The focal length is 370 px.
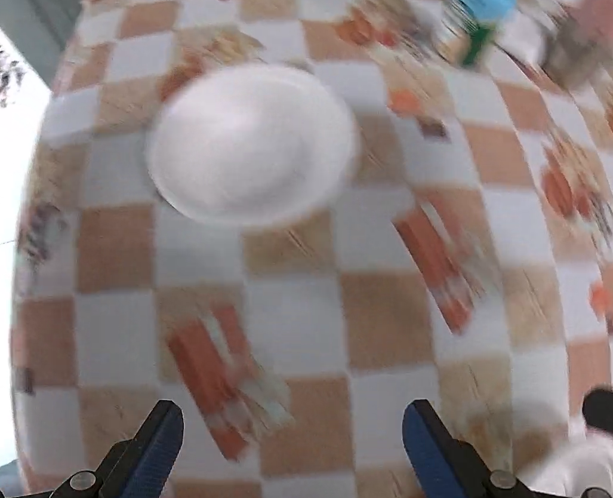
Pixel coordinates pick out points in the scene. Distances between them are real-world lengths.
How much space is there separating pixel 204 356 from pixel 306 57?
11.24 inches

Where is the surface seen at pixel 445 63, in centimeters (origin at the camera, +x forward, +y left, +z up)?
(33.7, -14.6, 20.3)

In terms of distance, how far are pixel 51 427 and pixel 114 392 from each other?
0.228 feet

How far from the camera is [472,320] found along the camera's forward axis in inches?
10.33

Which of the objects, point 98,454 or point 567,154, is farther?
point 567,154

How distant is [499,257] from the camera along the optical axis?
27.8 cm

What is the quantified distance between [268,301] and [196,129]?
0.14m

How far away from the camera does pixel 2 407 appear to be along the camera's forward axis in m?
0.67

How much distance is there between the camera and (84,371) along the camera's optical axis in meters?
0.23

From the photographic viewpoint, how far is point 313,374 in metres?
0.24

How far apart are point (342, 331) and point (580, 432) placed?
9.82 inches

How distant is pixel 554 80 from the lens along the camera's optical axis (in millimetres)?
344

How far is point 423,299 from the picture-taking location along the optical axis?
0.27m

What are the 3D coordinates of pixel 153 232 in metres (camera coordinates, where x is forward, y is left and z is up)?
(0.265, 0.116, 0.015)

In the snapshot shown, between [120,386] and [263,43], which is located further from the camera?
[263,43]

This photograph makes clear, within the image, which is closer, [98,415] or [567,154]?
[98,415]

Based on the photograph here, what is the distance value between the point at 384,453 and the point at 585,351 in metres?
0.21

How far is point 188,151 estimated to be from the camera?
26.0cm

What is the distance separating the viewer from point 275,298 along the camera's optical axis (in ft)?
0.85

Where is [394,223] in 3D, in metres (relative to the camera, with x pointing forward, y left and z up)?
(0.283, -0.068, 0.021)

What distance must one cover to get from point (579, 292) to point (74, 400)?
44.4 cm
